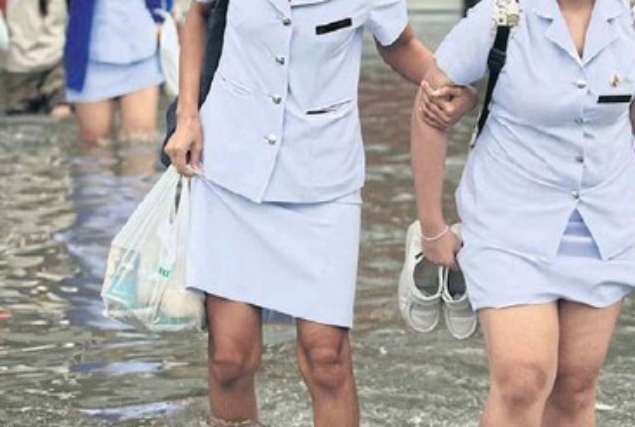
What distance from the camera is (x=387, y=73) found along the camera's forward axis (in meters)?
27.2

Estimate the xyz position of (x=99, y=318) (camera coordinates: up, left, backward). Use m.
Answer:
(-0.37, 0.76, -14.23)

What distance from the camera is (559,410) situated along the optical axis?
10.5 metres

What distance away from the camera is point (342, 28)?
10.3 metres

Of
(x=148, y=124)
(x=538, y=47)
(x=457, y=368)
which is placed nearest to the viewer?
(x=538, y=47)

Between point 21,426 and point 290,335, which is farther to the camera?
point 290,335

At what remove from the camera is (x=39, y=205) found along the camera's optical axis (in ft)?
59.8

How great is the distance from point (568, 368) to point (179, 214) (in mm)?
1110

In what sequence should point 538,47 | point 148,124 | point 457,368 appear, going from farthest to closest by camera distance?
1. point 148,124
2. point 457,368
3. point 538,47

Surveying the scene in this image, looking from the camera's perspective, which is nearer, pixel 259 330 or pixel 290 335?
pixel 259 330

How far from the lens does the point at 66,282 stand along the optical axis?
50.3 ft

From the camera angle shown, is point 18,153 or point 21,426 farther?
point 18,153

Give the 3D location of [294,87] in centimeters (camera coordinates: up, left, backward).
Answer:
(32, 6, -1023)

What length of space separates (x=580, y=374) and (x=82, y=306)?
4539 millimetres

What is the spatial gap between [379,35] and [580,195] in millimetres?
761

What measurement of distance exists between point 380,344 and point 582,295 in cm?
370

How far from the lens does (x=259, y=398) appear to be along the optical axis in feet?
40.5

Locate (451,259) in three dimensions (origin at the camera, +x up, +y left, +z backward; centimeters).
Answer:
(-12, -34, -1033)

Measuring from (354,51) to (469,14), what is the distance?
1.67 feet

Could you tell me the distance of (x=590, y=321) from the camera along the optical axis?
402 inches

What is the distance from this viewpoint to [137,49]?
20460 mm

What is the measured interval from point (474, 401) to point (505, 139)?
7.99 ft

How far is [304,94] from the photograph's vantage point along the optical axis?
10256mm
